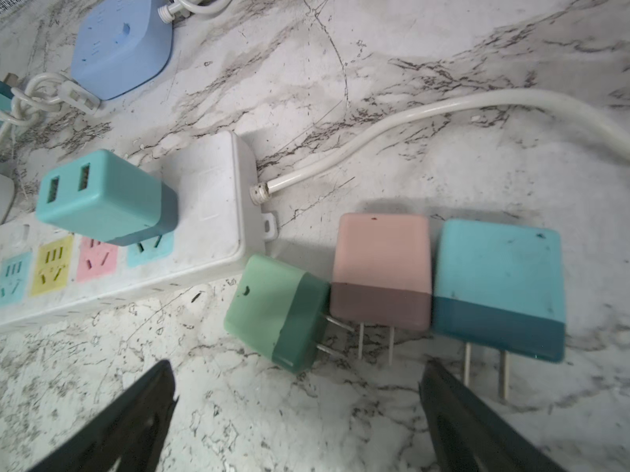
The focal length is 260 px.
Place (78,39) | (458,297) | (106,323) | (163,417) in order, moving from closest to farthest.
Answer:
1. (163,417)
2. (458,297)
3. (106,323)
4. (78,39)

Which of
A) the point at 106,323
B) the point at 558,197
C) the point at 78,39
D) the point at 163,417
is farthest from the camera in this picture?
the point at 78,39

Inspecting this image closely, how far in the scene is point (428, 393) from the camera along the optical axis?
0.321 ft

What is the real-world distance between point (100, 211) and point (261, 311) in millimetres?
87

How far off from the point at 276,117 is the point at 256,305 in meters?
0.131

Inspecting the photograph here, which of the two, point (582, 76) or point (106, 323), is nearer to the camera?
point (582, 76)

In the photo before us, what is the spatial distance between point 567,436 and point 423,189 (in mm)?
110

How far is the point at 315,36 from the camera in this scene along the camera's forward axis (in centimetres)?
20.4

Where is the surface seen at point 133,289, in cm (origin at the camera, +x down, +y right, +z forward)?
(2.9, -10.7, 15.0)

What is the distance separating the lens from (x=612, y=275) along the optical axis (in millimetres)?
118

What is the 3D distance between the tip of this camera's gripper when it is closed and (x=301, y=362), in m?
0.022

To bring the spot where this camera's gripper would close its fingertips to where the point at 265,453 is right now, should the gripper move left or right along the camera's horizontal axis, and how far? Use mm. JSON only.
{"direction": "left", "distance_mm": 21}

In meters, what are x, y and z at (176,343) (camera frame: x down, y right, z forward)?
(0.064, -0.089, 0.165)

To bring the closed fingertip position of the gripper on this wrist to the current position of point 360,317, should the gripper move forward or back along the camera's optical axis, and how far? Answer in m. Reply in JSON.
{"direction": "forward", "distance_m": 0.021}

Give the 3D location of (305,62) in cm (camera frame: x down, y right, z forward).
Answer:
(-12.5, -0.8, 19.9)

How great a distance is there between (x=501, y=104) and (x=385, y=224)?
0.095m

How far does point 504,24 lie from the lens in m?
0.162

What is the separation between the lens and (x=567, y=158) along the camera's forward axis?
0.134 meters

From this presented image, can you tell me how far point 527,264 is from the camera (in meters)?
0.106

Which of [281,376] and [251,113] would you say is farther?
[251,113]

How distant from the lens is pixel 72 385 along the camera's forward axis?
0.587 ft

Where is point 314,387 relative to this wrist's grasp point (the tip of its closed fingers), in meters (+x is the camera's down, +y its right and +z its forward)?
(0.024, 0.004, 0.041)

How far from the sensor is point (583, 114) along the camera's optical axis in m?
0.134

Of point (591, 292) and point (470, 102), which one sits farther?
point (470, 102)

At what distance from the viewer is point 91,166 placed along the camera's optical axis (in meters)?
0.114

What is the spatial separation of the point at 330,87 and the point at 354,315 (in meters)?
0.148

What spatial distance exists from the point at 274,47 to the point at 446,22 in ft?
0.417
